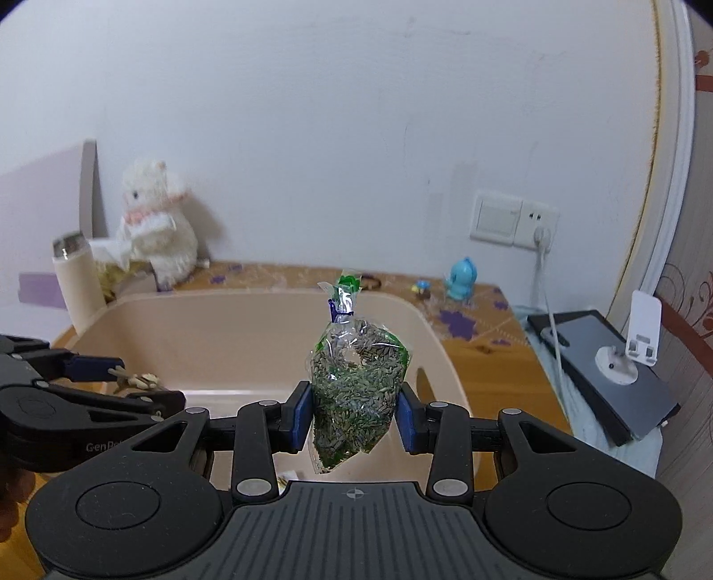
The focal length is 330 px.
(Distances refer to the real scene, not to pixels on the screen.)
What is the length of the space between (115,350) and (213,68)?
0.498m

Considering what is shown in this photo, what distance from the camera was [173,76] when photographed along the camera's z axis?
43.1 centimetres

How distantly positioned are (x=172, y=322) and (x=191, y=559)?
30.1 centimetres

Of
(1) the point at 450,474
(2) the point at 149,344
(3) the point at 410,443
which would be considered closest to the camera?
(1) the point at 450,474

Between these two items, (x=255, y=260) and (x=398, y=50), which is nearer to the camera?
(x=398, y=50)

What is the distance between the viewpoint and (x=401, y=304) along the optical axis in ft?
0.960

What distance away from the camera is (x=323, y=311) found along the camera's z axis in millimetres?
305

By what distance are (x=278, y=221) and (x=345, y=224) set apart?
4.91 inches

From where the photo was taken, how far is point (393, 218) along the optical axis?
1.879 ft

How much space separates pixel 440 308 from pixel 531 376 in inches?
7.36

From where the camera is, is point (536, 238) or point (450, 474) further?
point (536, 238)

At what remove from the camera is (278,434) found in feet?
0.297

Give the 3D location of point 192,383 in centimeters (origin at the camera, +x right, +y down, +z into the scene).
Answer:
(-18.1, 7.8, 33.0)

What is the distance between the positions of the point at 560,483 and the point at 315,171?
1.867ft

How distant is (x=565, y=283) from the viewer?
0.610 m

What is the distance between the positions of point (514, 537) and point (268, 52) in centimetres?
63.0

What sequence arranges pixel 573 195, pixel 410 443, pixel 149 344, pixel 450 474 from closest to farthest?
pixel 450 474
pixel 410 443
pixel 149 344
pixel 573 195

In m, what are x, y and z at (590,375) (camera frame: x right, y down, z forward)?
(0.392, 0.106, 0.449)

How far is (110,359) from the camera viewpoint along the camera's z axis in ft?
0.632

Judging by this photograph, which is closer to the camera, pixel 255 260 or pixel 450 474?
pixel 450 474

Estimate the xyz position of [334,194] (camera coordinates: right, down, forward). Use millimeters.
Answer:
(-39, -206, 556)

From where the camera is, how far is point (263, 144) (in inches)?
20.12

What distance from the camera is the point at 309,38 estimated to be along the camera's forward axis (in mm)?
404
